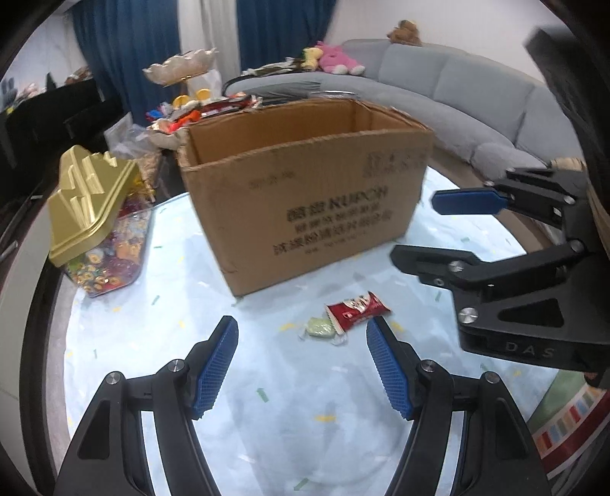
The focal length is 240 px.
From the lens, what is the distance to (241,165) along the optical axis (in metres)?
0.142

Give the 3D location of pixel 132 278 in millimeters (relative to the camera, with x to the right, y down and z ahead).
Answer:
(-236, 27, 263)

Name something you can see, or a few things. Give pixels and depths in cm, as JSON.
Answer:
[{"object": "red snack packet", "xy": [357, 308], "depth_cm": 21.3}, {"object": "tabletop", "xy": [153, 343], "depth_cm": 20.7}]

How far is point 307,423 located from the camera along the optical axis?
16.2cm

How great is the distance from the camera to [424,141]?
0.602 feet

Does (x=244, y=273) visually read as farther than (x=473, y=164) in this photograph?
No

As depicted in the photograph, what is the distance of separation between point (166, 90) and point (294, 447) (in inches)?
106.99

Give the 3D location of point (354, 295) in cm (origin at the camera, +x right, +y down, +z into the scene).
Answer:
(5.5, 3.9, 24.2)

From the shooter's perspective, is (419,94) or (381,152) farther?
(419,94)

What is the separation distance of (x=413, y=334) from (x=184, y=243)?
31.0cm

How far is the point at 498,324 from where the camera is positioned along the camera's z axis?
0.184 feet

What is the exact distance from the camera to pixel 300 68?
5.610ft

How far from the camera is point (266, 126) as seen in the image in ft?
0.845

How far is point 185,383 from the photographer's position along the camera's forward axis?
0.225ft

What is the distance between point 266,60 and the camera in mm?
1858

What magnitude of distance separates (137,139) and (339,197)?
0.560 meters

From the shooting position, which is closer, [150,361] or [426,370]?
[426,370]

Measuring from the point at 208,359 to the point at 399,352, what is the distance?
7.7 cm
